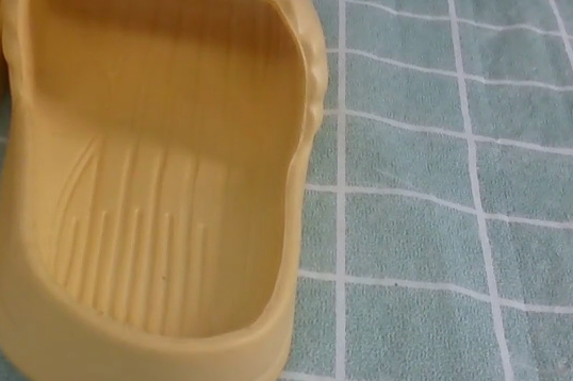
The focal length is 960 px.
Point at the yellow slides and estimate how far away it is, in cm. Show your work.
Location: (150, 163)
Edge pixels: (9, 140), (308, 163)
Span in the image = √((308 - 9)² + (163 - 140)²) = 300 px
True span ≈ 8.6 cm
Distance from the camera = focal length × true span / span in the image = 960 × 8.6 / 300 = 27.5 cm
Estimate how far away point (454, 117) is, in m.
0.352
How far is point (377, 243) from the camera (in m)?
0.298
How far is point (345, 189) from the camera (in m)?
0.314
